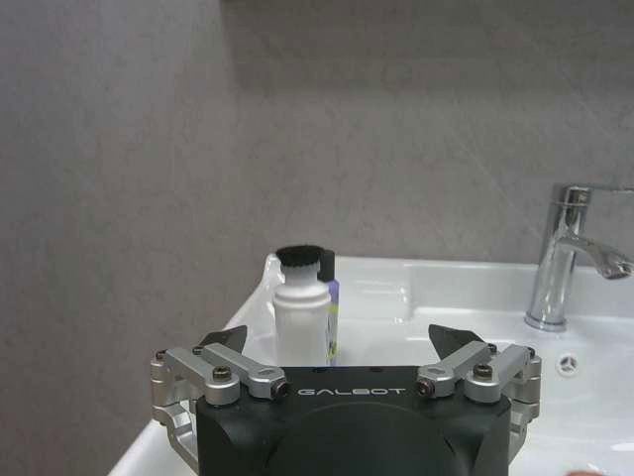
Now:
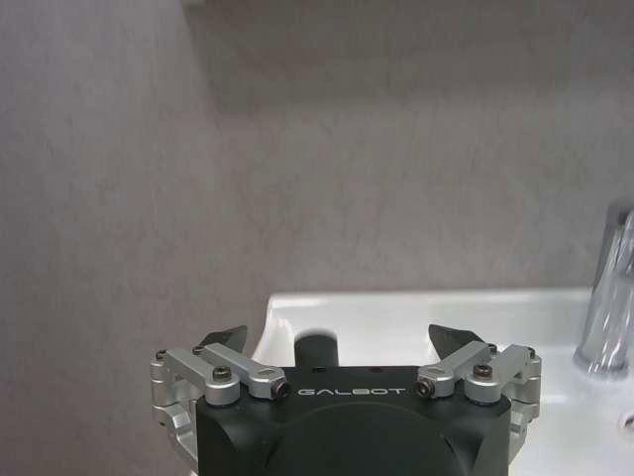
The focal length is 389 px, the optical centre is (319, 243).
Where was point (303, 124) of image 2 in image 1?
[311, 107]
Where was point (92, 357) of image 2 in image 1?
[94, 307]
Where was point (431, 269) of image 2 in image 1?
[409, 240]
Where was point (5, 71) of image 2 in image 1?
[56, 40]
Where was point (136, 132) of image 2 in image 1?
[165, 101]
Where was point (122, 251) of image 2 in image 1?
[137, 207]
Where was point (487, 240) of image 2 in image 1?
[458, 217]
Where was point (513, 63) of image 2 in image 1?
[484, 73]
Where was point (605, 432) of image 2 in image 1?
[545, 371]
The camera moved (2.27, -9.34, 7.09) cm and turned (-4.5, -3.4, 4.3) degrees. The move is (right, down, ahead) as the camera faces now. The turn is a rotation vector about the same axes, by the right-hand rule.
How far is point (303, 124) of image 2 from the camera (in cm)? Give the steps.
Match in image 1: (311, 107)
Lens distortion: small
Without the rotation = (311, 107) rotated by (4.5, 3.4, -4.3) degrees = (323, 72)
Parallax in y = 72 - 124 = -52 px
Pixels from centre = 72 - 243 = -171 px
Depth = (focal length * move down - pixels from centre * move ahead) / parallax = (389 * (-9.34) - (-171) * 7.09) / (-52) = (-3633.26 - (-1212.39)) / (-52) = -2420.87 / (-52) = 46.6 cm
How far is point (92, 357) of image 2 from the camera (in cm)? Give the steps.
Match in image 1: (94, 307)
Lens distortion: small
Without the rotation = (94, 307) rotated by (4.5, 3.4, -4.3) degrees = (130, 290)
Parallax in y = 290 - 357 = -67 px
Pixels from centre = 290 - 243 = 47 px
Depth = (focal length * move down - pixels from centre * move ahead) / parallax = (389 * (-9.34) - 47 * 7.09) / (-67) = (-3633.26 - 333.23) / (-67) = -3966.49 / (-67) = 59.2 cm
